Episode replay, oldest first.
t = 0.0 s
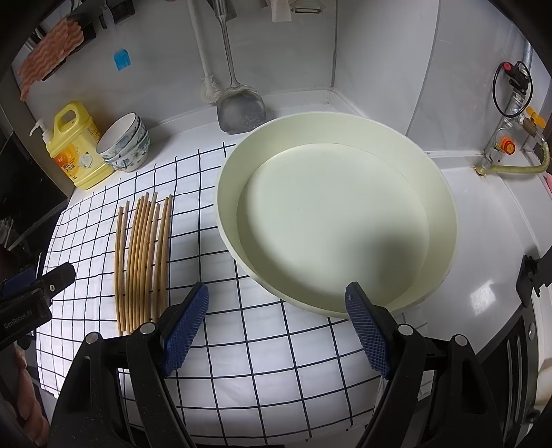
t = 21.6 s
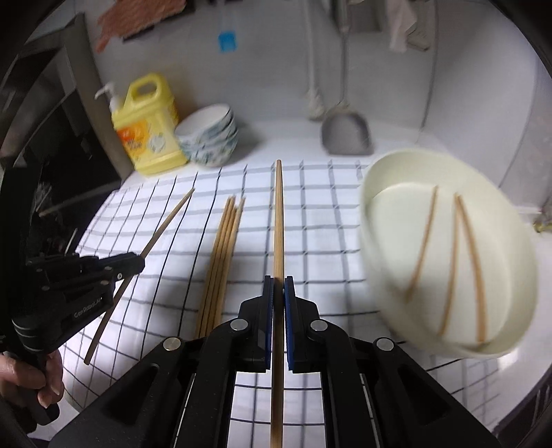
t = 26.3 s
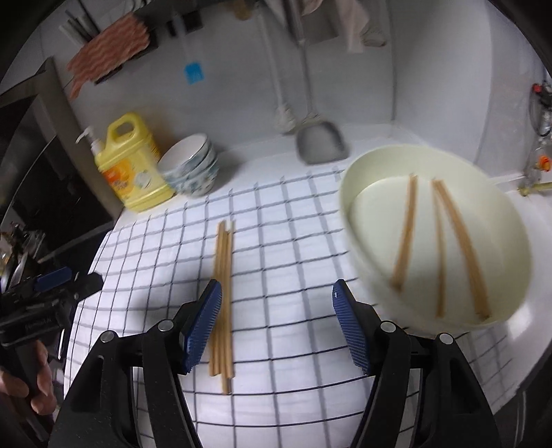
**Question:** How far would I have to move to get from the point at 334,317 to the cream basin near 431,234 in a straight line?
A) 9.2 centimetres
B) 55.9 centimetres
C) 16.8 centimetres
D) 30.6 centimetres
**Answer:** C

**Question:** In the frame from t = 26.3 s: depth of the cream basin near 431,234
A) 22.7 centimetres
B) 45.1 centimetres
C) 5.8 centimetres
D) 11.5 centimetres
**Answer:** A

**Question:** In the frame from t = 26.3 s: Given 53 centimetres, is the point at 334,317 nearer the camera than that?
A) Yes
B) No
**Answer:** A

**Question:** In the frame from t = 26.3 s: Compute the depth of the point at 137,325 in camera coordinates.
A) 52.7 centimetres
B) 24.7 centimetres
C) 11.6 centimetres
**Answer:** B

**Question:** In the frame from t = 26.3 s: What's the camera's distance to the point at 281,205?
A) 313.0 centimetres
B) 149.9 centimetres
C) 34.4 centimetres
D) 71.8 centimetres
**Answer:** C

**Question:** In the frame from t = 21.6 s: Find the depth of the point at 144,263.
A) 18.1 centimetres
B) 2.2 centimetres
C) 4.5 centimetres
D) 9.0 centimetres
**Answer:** A

